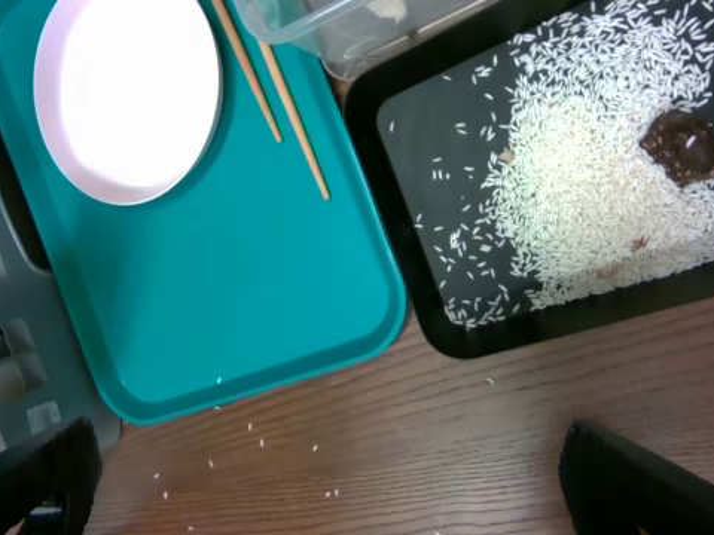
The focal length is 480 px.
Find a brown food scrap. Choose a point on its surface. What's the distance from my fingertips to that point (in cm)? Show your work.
Where the fingertips would meet: at (326, 442), depth ≈ 9.5 cm
Brown food scrap: at (687, 143), depth ≈ 26.6 cm
Forward = object depth − fingertip depth = 26.6 − 9.5 = 17.1 cm
Right of the fingertips ≈ 20.1 cm
Down from the fingertips ≈ -10.3 cm
Straight-line distance = √(forward² + right² + down²) = √(17.1² + 20.1² + (-10.3)²) = 28.3 cm
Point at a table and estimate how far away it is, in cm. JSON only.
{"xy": [496, 433], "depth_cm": 33.0}
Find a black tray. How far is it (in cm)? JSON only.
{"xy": [455, 259], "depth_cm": 32.3}
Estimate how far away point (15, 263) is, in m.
0.416
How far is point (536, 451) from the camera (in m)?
0.321
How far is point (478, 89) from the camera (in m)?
0.304
